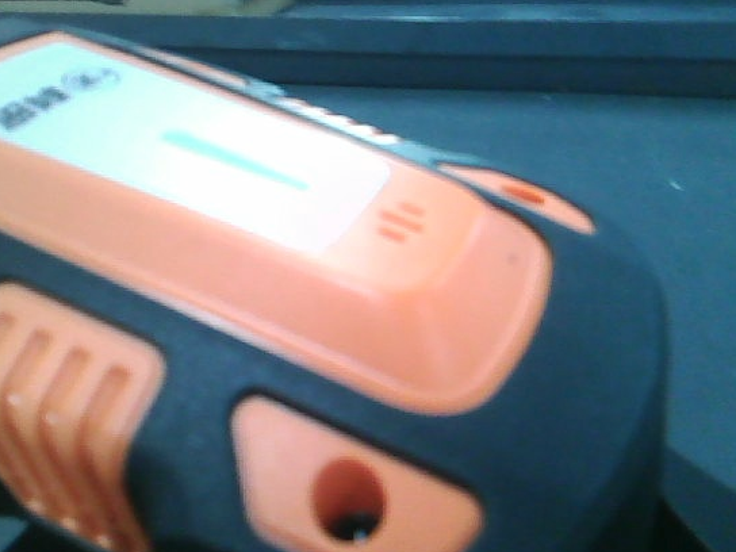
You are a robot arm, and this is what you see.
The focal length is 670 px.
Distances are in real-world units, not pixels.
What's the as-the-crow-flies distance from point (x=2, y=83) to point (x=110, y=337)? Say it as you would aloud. Four centimetres.
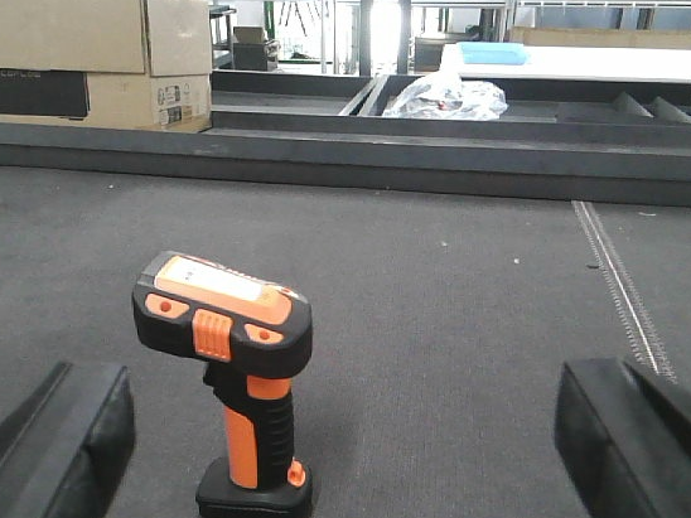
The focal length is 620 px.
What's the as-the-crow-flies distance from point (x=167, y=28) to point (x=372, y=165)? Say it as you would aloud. Forty-one centimetres.
